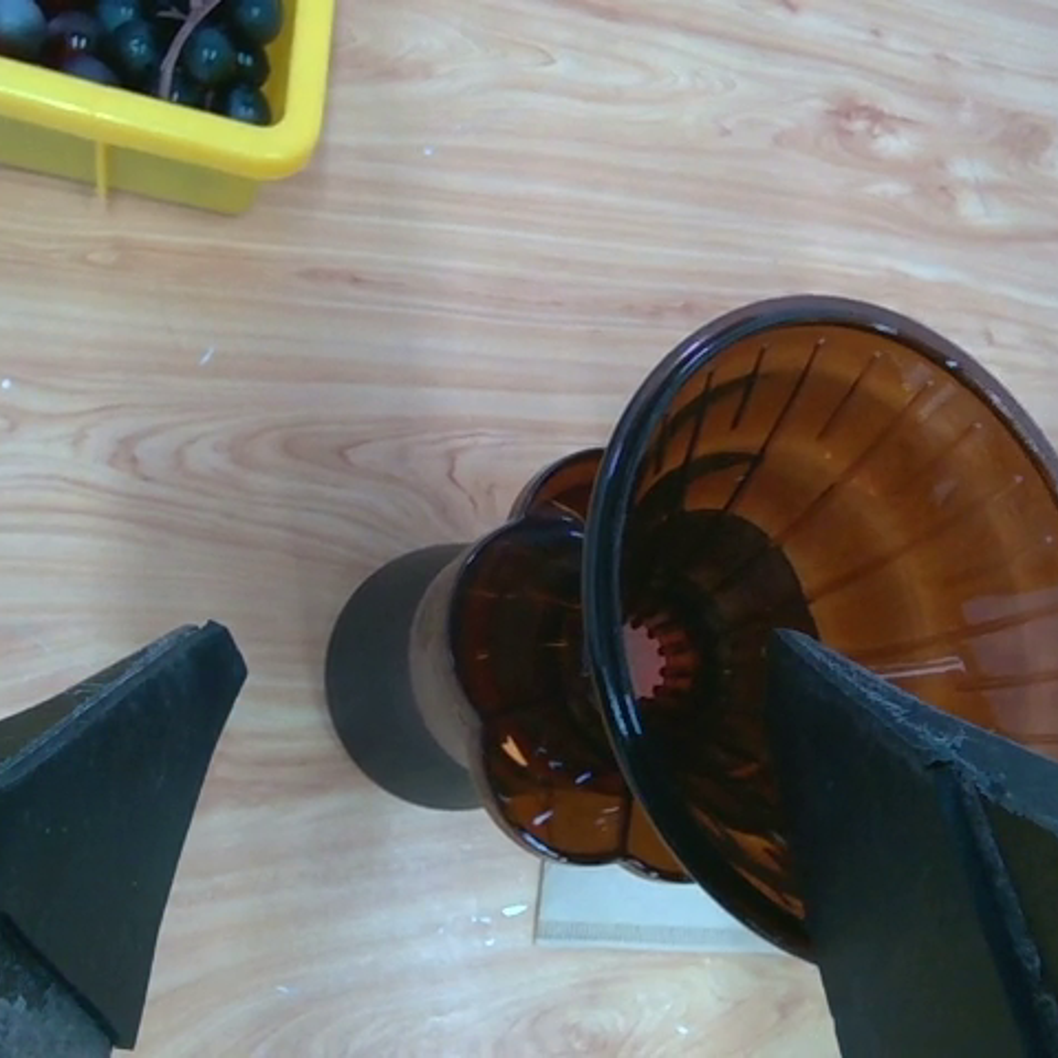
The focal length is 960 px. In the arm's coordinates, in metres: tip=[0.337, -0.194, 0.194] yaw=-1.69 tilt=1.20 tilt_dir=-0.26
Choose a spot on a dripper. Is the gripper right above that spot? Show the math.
Dripper: at (865, 554)
Spot straight below the gripper: (297, 732)
Gap right in the picture ≈ 0.084 m
Gap up in the picture ≈ 0.026 m
Picture right, in the arm's axes = (cos(yaw), sin(yaw)) = (cos(-1.69), sin(-1.69)) = (-0.119, -0.993)
Picture up, in the arm's axes = (-sin(yaw), cos(yaw)) = (0.993, -0.119)
Move = gap right · picture right + gap up · picture up = 0.084 · (-0.119, -0.993) + 0.026 · (0.993, -0.119) = (0.016, -0.087) m
New position = tip + move = (0.337, -0.194) + (0.016, -0.087) = (0.353, -0.281) m
Distance to move = √(0.016² + (-0.087)²) = 0.088 m
Lined up (within 0.02 m)? 0.088 ≥ 0.02, so no
